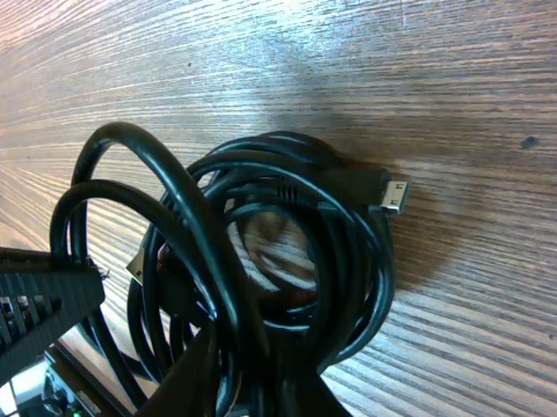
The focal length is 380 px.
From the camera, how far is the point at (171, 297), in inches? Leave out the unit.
6

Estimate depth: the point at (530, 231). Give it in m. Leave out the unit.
0.11

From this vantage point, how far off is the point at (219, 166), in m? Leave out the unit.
0.14

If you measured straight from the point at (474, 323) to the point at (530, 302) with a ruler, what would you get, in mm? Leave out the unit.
18

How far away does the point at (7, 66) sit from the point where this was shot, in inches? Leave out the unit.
13

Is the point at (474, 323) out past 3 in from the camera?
yes

